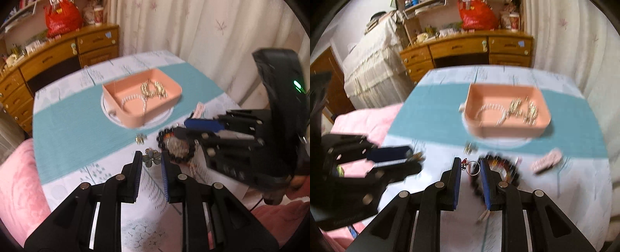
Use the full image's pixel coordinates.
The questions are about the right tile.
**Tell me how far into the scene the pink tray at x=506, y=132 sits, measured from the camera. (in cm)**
Looks like 22.9 centimetres.

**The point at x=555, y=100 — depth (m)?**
The camera is 0.273 metres from the point at x=555, y=100.

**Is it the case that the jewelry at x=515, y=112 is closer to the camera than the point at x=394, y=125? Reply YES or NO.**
YES

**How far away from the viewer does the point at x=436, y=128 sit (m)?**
Depth: 0.273 metres.

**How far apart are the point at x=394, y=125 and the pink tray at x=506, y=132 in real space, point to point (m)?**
About 0.307 metres, straight-line.

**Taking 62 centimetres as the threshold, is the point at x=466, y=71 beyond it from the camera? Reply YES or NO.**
NO

